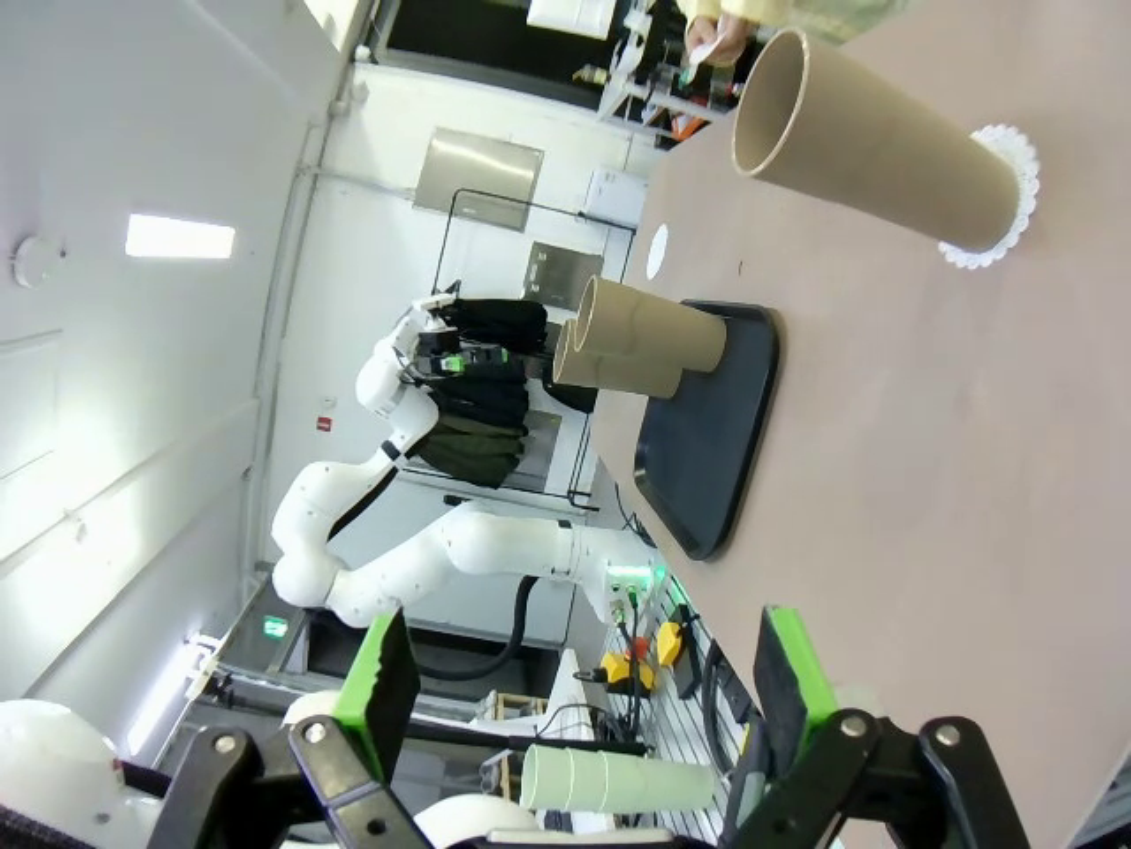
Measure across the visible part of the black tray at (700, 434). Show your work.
True size ≈ 26.6 cm
Edge pixels: (669, 530), (741, 304)
Size in pixels = sqrt((741 - 669)^2 + (530 - 304)^2) = 237 px
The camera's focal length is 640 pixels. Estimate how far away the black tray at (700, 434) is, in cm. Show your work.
Distance = focal length * true size / size in pixels = 640 * 26.6 / 237 = 71.8 cm
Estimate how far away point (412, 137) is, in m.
3.966
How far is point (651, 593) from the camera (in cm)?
113.1
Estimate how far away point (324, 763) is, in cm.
8.5
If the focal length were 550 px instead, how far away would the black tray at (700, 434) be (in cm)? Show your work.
Distance = focal length * true size / size in pixels = 550 * 26.6 / 237 = 61.7 cm
